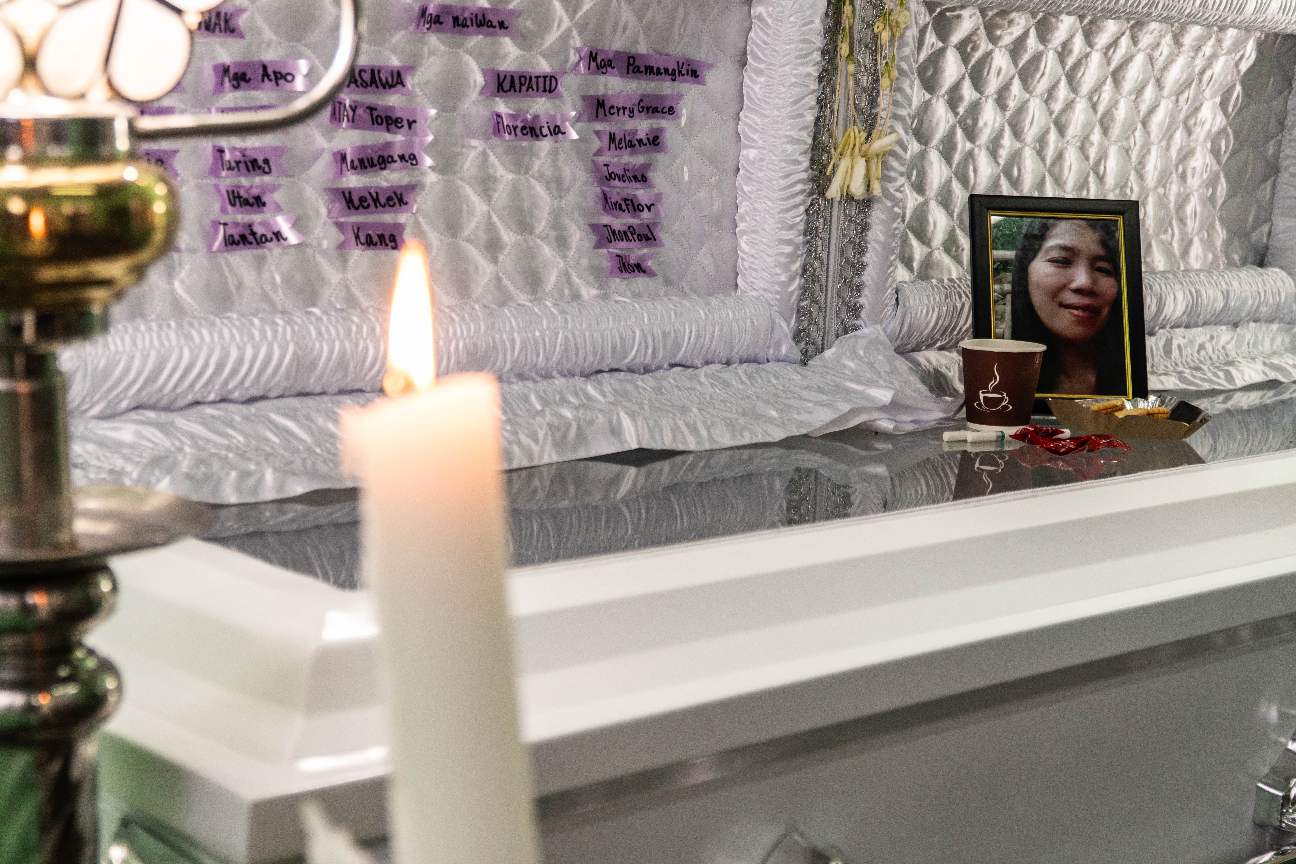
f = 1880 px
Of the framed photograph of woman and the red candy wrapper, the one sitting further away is the framed photograph of woman.
